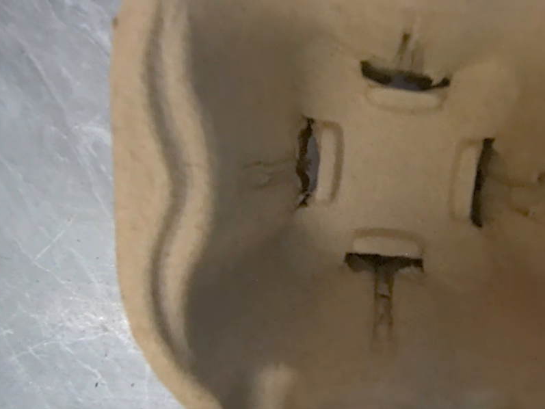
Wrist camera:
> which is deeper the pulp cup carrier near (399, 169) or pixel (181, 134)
The pulp cup carrier near (399, 169).
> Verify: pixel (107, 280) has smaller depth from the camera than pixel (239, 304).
No.
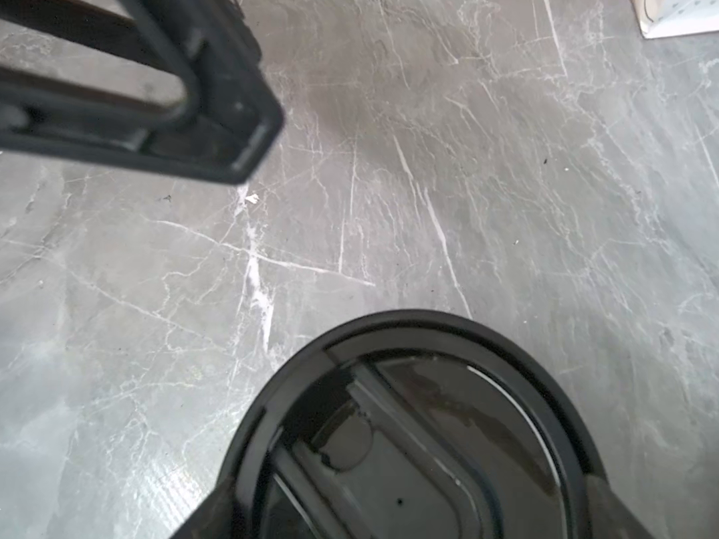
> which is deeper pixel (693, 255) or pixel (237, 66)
Pixel (693, 255).
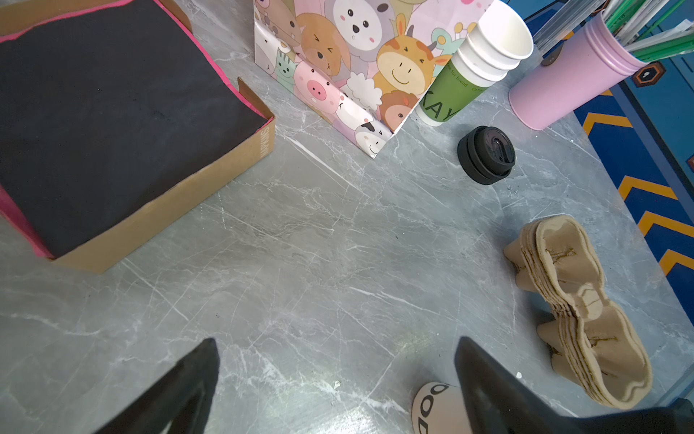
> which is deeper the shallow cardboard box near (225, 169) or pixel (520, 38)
Pixel (520, 38).
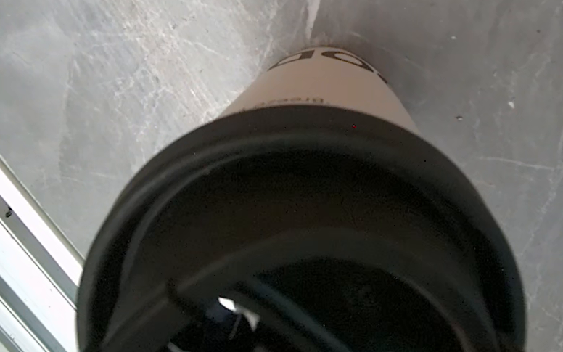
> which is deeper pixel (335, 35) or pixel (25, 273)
Pixel (25, 273).
